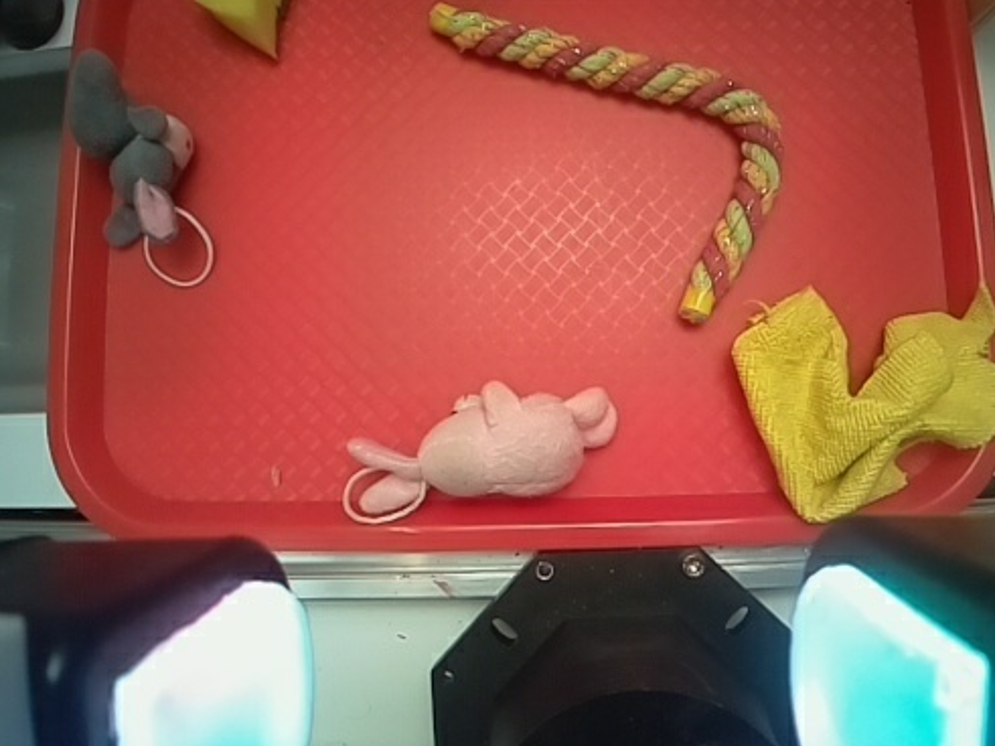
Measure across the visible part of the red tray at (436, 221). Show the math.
Physical size ≈ 44.7 cm
Edge pixels: (61, 220), (989, 200)
Size in the image = √((989 - 61)² + (220 - 200)²) = 928 px
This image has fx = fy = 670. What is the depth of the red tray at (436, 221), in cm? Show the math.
Distance from the camera = focal length × physical size / size in the image = 670 × 44.7 / 928 = 32.3 cm
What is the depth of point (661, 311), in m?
0.317
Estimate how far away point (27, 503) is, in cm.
33.0
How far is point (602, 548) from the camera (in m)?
0.289
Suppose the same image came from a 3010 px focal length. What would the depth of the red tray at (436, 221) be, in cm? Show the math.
Distance from the camera = focal length × physical size / size in the image = 3010 × 44.7 / 928 = 145.0 cm
